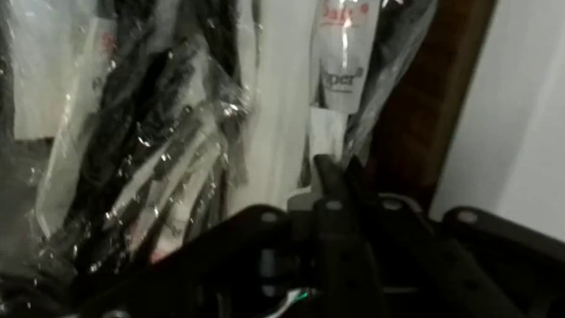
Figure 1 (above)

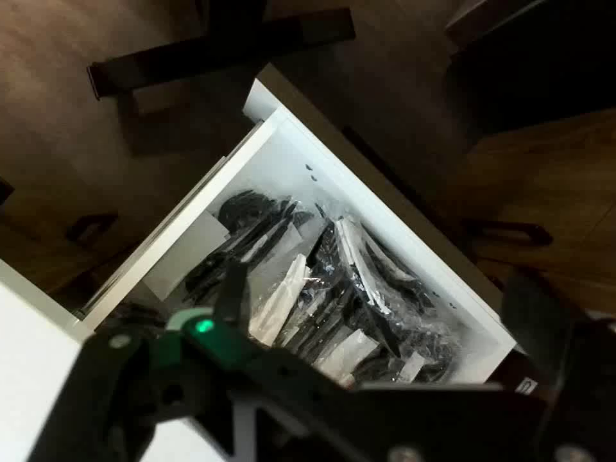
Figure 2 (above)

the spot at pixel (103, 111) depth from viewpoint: 44.8 in.
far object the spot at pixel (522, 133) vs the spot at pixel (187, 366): The spot at pixel (522, 133).
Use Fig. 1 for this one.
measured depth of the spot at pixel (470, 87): 9.6 in.
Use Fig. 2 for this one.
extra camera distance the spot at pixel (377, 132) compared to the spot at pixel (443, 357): 30.9 in.
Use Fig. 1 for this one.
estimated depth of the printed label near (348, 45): 6.0 in.
